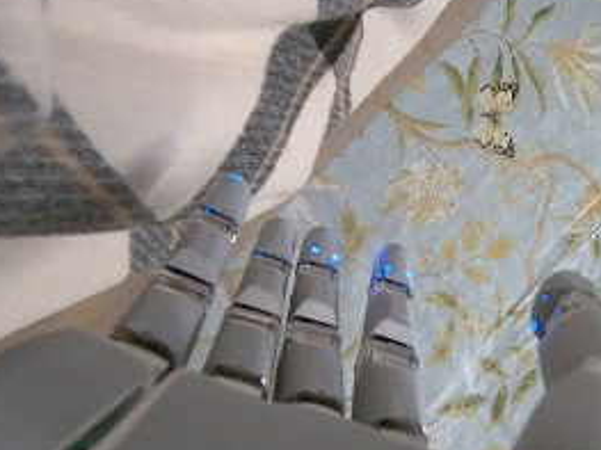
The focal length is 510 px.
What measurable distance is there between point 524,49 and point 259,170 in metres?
0.455

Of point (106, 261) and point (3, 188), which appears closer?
point (3, 188)

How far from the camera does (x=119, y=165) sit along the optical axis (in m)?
0.186

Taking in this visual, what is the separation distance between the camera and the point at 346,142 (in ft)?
1.822

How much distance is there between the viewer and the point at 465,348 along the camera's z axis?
0.510 meters

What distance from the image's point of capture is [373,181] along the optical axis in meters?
0.554

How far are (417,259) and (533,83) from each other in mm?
238

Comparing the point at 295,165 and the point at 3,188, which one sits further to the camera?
the point at 295,165

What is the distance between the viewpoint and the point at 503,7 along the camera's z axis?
60.1 cm

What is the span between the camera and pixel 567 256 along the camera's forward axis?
0.530 metres

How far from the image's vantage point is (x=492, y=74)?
0.581 meters

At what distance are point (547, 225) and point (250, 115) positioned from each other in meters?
0.418

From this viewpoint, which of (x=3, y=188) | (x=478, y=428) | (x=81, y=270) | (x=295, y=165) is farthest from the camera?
(x=478, y=428)

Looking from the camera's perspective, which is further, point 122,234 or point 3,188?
point 122,234

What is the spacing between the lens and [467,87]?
57.8 cm

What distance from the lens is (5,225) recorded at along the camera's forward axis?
0.539 ft

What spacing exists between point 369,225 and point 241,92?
0.326m

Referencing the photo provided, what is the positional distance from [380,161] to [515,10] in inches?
9.39

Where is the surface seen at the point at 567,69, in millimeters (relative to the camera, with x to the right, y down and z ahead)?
(313, -166, 581)

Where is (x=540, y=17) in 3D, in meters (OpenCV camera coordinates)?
(0.285, -0.224, 0.597)

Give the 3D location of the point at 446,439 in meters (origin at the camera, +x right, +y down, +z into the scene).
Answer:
(0.151, 0.204, 0.489)

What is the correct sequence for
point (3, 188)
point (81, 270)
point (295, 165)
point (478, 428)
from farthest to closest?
point (478, 428) > point (295, 165) > point (81, 270) > point (3, 188)

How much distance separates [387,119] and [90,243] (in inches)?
16.74
